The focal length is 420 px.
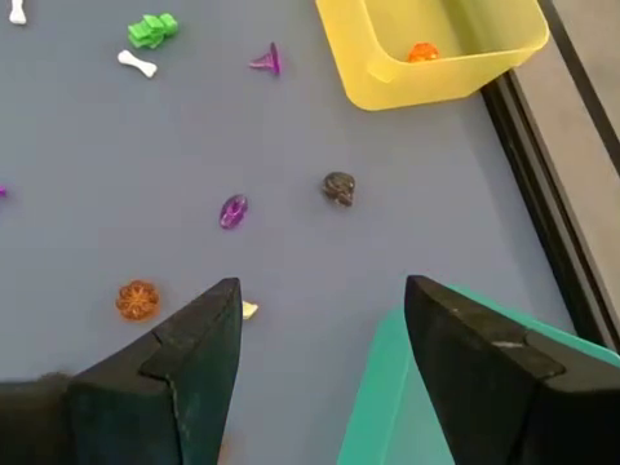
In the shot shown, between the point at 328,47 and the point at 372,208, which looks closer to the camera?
the point at 372,208

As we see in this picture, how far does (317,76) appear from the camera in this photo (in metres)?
0.311

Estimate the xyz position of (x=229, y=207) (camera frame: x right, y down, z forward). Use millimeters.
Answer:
(-52, -16, 267)

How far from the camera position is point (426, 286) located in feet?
0.323

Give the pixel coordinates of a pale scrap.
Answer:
(247,310)

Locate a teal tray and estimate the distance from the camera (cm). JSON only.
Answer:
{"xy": [389, 386], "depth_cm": 21.9}

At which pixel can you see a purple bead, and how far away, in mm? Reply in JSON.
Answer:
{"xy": [233, 211], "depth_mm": 266}

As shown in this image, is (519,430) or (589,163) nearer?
(519,430)

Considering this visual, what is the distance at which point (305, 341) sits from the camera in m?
0.259

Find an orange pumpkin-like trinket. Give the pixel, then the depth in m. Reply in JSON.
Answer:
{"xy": [136, 300], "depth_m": 0.234}

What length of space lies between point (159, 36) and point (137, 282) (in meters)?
0.167

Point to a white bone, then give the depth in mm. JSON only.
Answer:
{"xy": [137, 63], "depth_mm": 272}

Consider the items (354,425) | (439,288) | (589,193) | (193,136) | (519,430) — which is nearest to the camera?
(519,430)

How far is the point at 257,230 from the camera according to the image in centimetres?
26.9

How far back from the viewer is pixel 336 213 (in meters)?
0.286

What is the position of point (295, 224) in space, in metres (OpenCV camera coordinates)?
(-0.010, -0.006, 0.277)

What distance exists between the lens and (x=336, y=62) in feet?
1.036

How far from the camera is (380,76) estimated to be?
0.868 feet

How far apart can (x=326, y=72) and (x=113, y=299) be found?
0.708ft

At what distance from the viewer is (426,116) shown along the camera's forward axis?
1.069 ft

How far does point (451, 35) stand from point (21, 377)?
1.260ft

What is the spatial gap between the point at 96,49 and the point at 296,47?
0.140 m
